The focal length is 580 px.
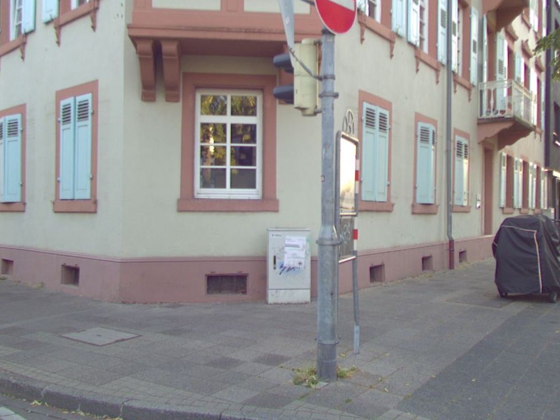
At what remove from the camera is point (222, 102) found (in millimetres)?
9914

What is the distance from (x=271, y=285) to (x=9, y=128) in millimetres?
6316

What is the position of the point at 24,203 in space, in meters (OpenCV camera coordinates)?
(-4.69, -0.12, 10.53)

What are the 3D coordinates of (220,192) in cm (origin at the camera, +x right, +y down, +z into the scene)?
(-87, -25, 851)

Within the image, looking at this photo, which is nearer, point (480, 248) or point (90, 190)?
point (90, 190)

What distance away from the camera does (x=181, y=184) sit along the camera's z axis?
27.2 ft

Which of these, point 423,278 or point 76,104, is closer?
point 76,104

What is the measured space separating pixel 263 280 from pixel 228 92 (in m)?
2.75

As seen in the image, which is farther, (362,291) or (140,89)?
(362,291)

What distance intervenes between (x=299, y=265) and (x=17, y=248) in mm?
5783

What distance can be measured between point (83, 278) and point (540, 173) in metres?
19.5

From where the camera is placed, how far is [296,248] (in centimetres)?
797

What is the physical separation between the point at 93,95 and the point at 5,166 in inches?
129

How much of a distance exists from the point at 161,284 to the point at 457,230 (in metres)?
8.09

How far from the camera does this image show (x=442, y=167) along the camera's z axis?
41.9 ft

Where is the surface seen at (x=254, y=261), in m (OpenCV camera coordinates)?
(-0.37, 0.72, 8.38)

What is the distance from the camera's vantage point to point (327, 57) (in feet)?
15.4

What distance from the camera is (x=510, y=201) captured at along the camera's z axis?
61.4 ft

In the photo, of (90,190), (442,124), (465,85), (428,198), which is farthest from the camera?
(465,85)

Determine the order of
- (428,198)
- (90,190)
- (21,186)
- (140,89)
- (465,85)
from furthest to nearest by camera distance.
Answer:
(465,85) > (428,198) > (21,186) > (90,190) > (140,89)

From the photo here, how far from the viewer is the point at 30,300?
871cm

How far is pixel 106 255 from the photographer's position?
8522mm

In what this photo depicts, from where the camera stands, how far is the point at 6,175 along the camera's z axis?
35.8ft
